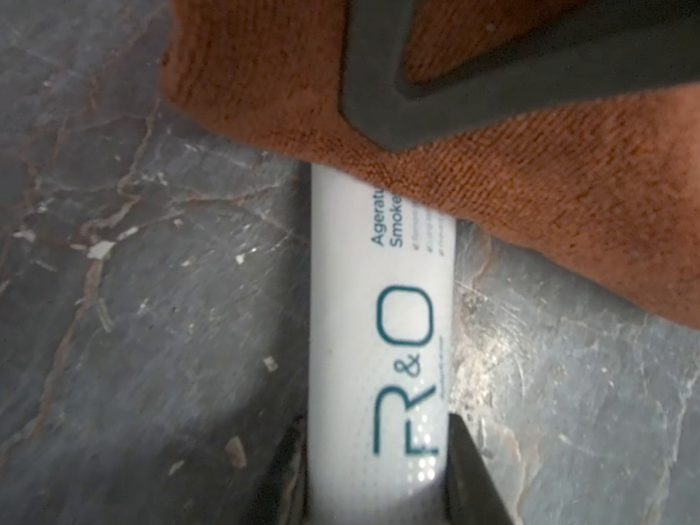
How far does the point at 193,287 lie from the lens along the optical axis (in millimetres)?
103

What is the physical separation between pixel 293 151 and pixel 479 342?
72 mm

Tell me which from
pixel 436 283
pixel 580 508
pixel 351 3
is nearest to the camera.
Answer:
pixel 351 3

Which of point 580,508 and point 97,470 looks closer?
point 97,470

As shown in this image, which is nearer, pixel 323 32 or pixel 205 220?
pixel 323 32

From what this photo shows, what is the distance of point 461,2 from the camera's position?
61 mm

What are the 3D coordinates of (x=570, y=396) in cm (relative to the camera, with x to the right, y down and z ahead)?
(6.5, 3.6, 12.1)

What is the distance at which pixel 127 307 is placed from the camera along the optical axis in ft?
0.33

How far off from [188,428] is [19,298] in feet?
0.15

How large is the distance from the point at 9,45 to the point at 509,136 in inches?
4.83

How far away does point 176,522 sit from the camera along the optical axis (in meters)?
0.10

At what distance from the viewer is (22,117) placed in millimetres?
100

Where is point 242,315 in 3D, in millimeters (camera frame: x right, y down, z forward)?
(-27, 12, 105)

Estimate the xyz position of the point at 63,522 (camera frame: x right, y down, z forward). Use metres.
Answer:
(-0.059, 0.050, 0.093)

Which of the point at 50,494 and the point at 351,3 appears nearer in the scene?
the point at 351,3

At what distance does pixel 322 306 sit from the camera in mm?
87

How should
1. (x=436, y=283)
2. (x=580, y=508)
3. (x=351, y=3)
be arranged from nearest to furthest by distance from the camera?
(x=351, y=3)
(x=436, y=283)
(x=580, y=508)

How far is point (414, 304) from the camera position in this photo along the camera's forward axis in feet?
0.27

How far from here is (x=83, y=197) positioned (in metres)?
0.10

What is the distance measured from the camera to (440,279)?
0.09 meters

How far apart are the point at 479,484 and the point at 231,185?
0.09 m

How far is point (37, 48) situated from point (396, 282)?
4.17 inches

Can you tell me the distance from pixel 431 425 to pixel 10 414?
88mm
